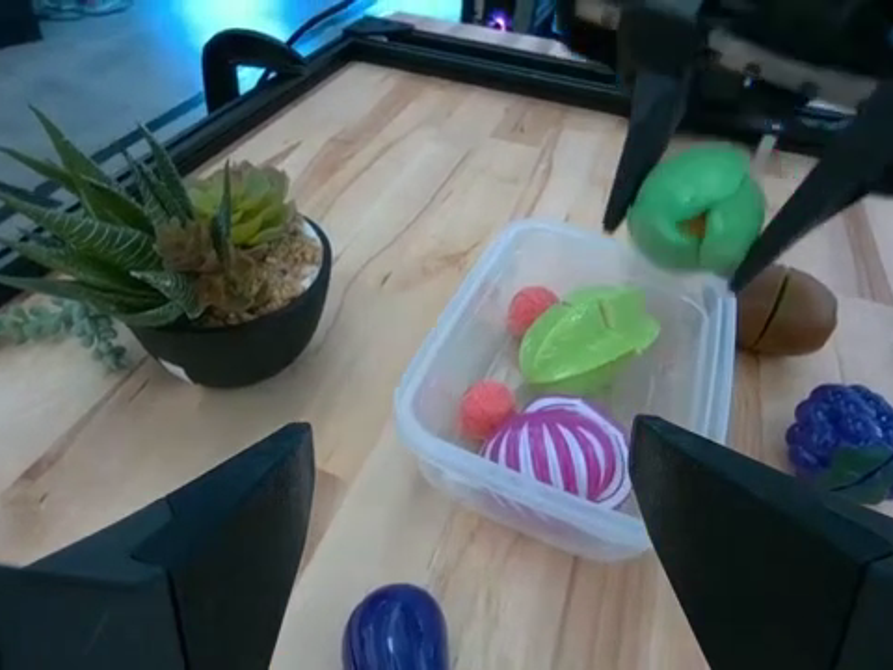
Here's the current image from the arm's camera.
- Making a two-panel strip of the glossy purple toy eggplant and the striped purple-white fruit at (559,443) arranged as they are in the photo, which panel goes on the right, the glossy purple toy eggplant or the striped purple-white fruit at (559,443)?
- The striped purple-white fruit
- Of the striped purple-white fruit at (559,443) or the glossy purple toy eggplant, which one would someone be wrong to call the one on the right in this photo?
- The glossy purple toy eggplant
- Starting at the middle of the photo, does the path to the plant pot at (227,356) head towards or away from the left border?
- Towards
